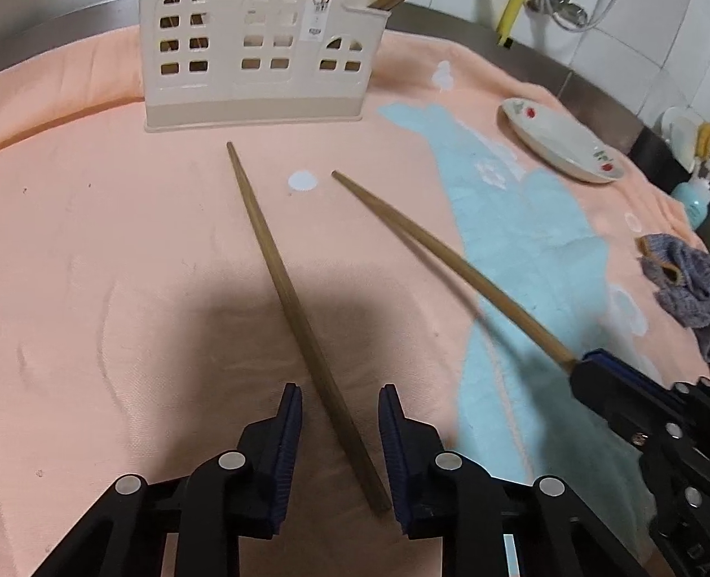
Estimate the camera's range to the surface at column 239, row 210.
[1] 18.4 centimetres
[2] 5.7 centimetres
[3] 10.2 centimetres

1

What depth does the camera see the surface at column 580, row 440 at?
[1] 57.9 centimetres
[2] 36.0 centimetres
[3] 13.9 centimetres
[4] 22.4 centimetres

3

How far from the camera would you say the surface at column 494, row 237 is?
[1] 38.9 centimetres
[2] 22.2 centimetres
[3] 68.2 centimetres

2

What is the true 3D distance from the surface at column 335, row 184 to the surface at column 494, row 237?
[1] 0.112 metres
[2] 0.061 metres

1

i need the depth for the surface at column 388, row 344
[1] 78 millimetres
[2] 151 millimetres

2

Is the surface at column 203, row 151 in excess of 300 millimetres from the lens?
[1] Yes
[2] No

2

